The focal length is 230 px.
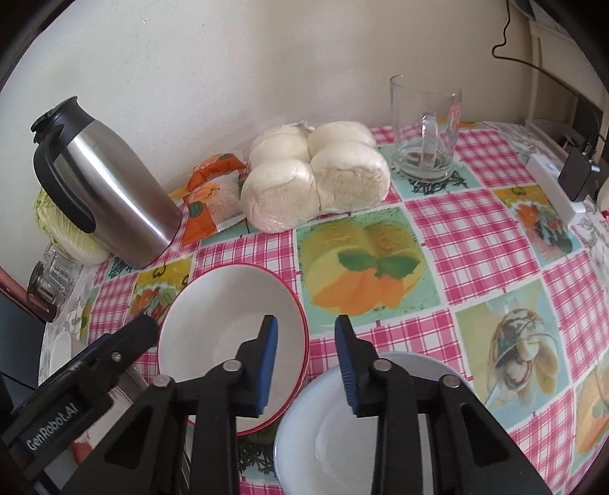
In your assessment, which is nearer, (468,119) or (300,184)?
(300,184)

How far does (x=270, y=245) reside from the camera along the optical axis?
23.8 centimetres

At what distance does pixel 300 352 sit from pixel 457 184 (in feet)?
0.84

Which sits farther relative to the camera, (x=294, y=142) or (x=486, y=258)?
(x=294, y=142)

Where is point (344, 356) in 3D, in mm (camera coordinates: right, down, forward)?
(17, 40, 93)

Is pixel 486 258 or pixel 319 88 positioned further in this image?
pixel 319 88

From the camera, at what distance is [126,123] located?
0.886 feet

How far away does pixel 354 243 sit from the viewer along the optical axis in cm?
21.3

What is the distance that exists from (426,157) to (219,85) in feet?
1.04

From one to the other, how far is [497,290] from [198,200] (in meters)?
0.32

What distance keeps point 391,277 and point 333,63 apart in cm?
33.2

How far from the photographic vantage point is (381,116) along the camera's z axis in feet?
1.13

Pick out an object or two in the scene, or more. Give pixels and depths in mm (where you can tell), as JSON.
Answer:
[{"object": "worktop", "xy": [449, 236], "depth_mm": 189}, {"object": "red-rimmed bowl", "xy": [232, 343]}, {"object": "pale blue-white bowl", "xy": [343, 430], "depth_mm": 114}]

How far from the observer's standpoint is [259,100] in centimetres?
30.6

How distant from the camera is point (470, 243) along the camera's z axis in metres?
0.18

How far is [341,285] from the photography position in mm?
195

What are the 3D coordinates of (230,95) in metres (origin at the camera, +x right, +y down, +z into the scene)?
(-0.117, -0.265, 0.289)

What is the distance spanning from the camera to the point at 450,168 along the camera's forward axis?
8.86 inches
